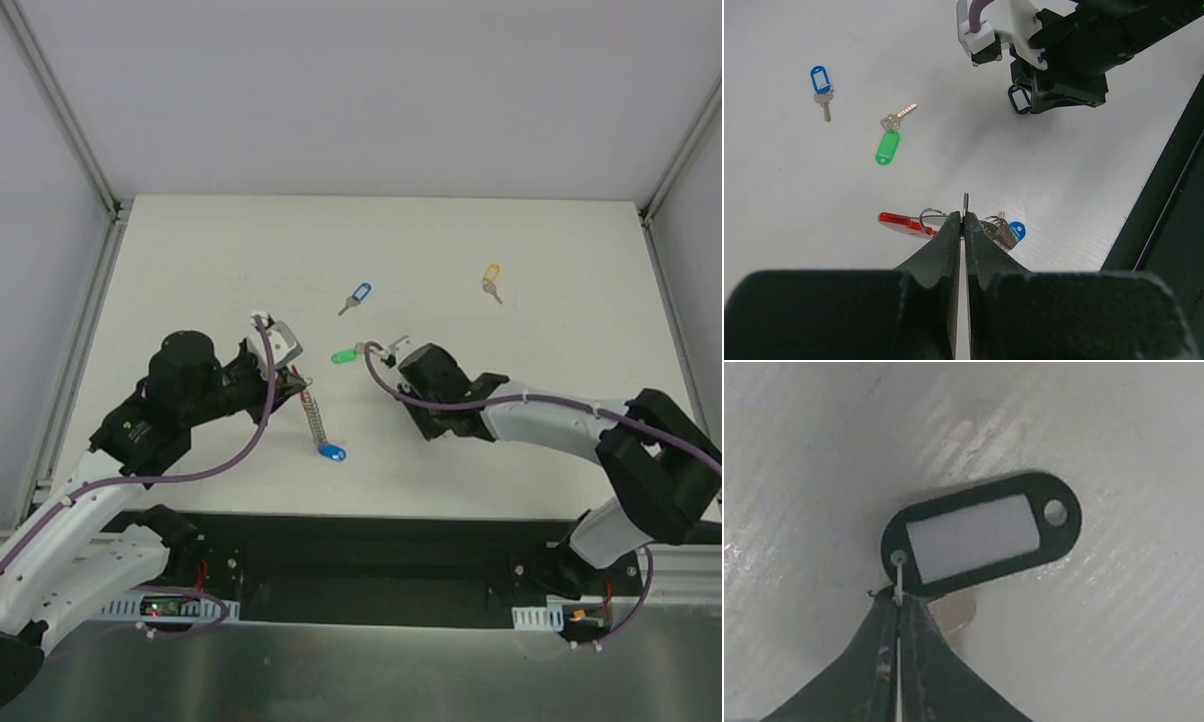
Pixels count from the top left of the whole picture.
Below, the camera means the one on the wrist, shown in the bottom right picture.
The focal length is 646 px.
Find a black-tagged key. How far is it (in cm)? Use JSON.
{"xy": [981, 534], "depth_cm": 15.3}
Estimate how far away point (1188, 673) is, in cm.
17.5
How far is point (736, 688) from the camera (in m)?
0.17
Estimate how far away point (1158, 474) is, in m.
0.16
